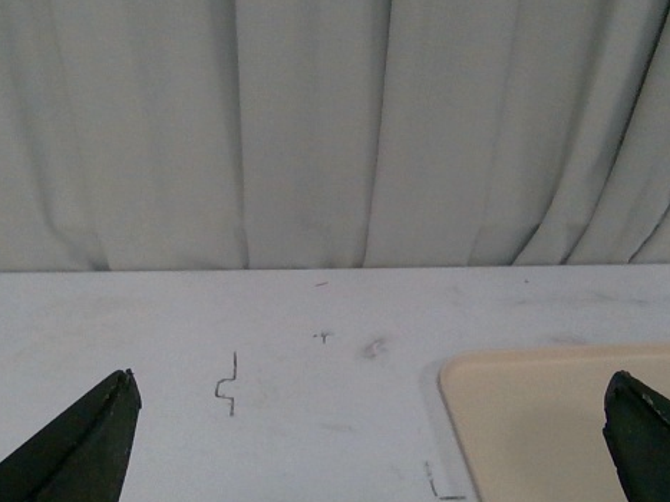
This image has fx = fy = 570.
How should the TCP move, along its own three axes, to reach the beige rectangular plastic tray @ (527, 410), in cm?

right by 16, down by 25, forward by 24

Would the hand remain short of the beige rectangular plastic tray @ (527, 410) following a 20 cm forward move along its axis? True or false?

True.

